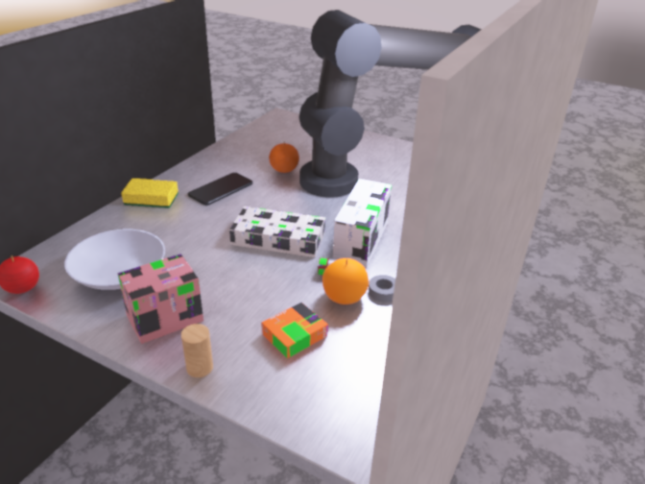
Work out how far pixel <288, 232> is from pixel <51, 252>.
A. 18.4 inches B. 11.7 inches
Answer: A.
Work out how far the box located at <362, 222> is from pixel <100, 274>.
A. 38.0 inches B. 19.7 inches C. 73.4 inches D. 141.8 inches
Answer: B.
Work out how far pixel <349, 241> is from the cylinder located at <197, 350>.
A. 6.9 inches B. 4.7 inches C. 15.0 inches D. 10.2 inches
Answer: C.
Work out how far pixel <464, 147> is from pixel <562, 447>.
A. 121.4 inches B. 64.0 inches
Answer: B.
Roughly how much farther back than the cylinder located at <197, 350> is the box located at <362, 222>?
A. 9.2 inches B. 4.4 inches
Answer: A.
What's the depth to pixel <464, 147>?
A. 11.1 inches B. 37.3 inches C. 20.4 inches
Answer: C.
Distance of pixel <144, 323> from the lens?
A. 51.9 inches B. 36.2 inches
Answer: B.
Figure out whether pixel <562, 447> or pixel <288, 232> is nearer the camera.
A. pixel <288, 232> B. pixel <562, 447>
Answer: A.
